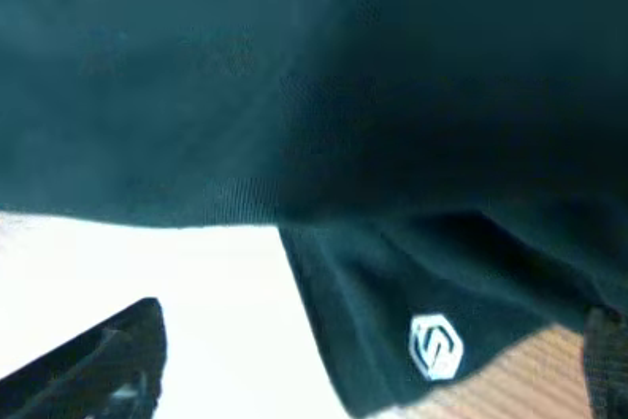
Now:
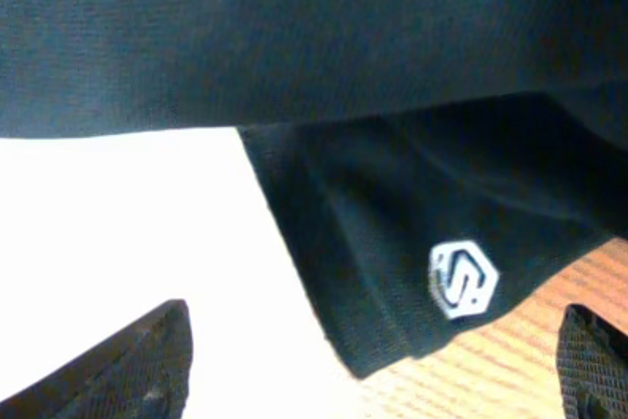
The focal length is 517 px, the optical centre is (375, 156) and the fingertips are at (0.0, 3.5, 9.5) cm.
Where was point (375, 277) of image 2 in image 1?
[368, 338]
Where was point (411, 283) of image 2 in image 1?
[395, 344]
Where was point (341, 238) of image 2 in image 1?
[341, 304]
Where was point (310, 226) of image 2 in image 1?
[324, 299]
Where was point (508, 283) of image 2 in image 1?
[471, 352]
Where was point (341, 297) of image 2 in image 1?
[343, 352]
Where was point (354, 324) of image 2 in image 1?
[350, 373]
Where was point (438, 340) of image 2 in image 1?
[415, 392]
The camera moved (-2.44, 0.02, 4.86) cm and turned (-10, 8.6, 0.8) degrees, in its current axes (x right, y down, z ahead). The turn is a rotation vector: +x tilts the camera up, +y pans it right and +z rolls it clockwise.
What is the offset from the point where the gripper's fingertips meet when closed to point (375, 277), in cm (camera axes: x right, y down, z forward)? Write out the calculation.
Same point in image 1: (368, 338)
Lens distortion: small
Corrected for the turn = (368, 338) rotated by (10, -8.6, -0.8) degrees = (293, 244)
Shift in x = 293 - 375 = -82 px
Pixels from centre = 293 - 375 = -82 px
Depth = (focal length · move right - pixels from centre · move ahead) / shift = (517 · (-2.44) - (-82) · 4.86) / (-82) = (-1261.48 - (-398.52)) / (-82) = -862.96 / (-82) = 10.5 cm
Right of the camera = (x - centre x) · depth / focal length = (375 - 375) · 10.5 / 517 = 0.0 cm
Down from the camera = (y - centre y) · depth / focal length = (277 - 156) · 10.5 / 517 = 2.5 cm
Offset = (right, down, depth) - fingertips = (0.0, 2.5, 10.5) - (0.0, 3.5, 9.5) = (0.0, -1.0, 1.0) cm
Between the fingers? maybe
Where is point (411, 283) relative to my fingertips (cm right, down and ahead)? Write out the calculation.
Same point in image 1: (395, 344)
Lens distortion: small
Corrected for the turn = (395, 344) rotated by (10, -8.6, -0.8) degrees = (320, 248)
Shift in x = 320 - 411 = -91 px
Pixels from centre = 320 - 375 = -55 px
Depth = (focal length · move right - pixels from centre · move ahead) / shift = (517 · (-2.44) - (-55) · 4.86) / (-91) = (-1261.48 - (-267.3)) / (-91) = -994.18 / (-91) = 10.9 cm
Right of the camera = (x - centre x) · depth / focal length = (411 - 375) · 10.9 / 517 = 0.8 cm
Down from the camera = (y - centre y) · depth / focal length = (283 - 156) · 10.9 / 517 = 2.7 cm
Offset = (right, down, depth) - fingertips = (0.8, 2.7, 10.9) - (0.0, 3.5, 9.5) = (0.8, -0.8, 1.4) cm
Between the fingers? no
